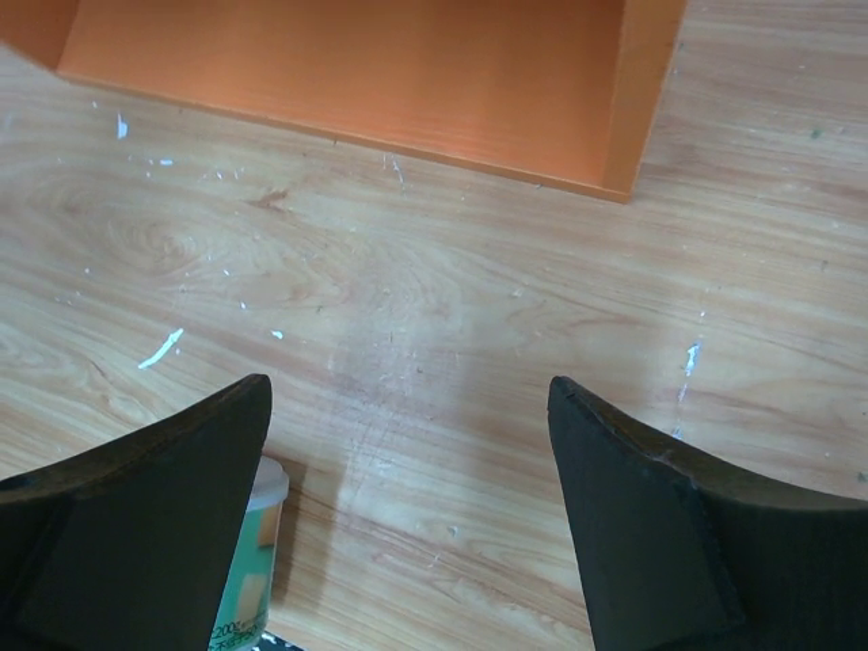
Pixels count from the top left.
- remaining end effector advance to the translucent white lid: 0.6 centimeters.
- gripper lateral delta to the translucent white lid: Left 6.1 centimeters.
